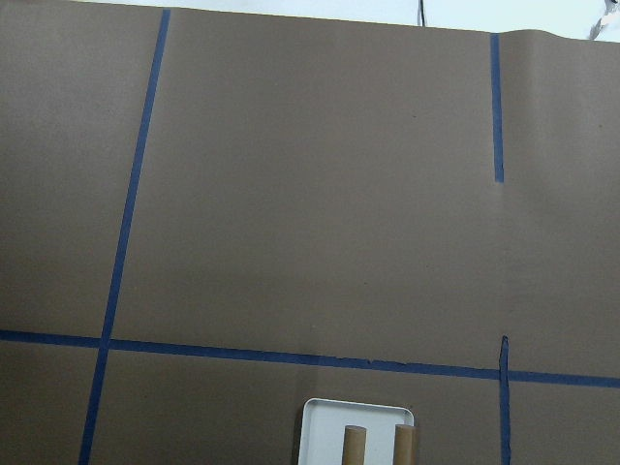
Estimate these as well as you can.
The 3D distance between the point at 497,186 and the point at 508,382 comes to 0.207 m.
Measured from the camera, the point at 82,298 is 0.461 m away.
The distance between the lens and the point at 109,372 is 0.444 m.
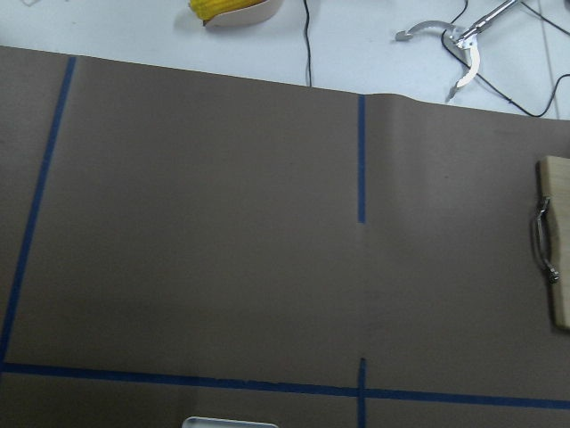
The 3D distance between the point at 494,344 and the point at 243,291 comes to 0.317 m.
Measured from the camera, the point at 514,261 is 0.547 m away.
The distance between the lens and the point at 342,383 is 0.478 m.
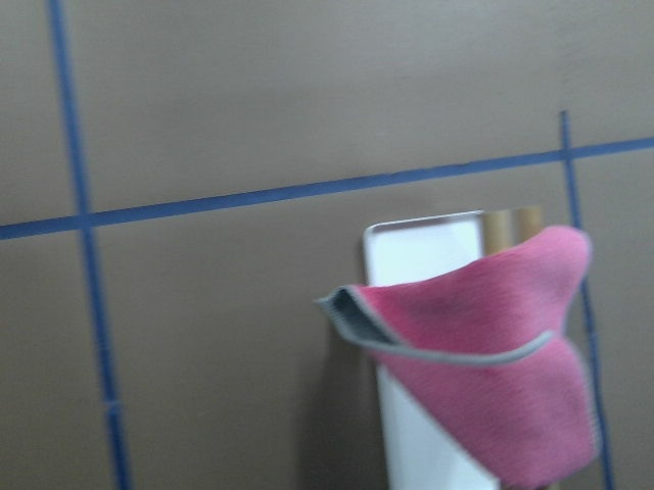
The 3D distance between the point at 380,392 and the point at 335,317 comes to 0.073 m.
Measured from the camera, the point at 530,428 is 0.258 m away.
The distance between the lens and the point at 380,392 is 0.386 m.
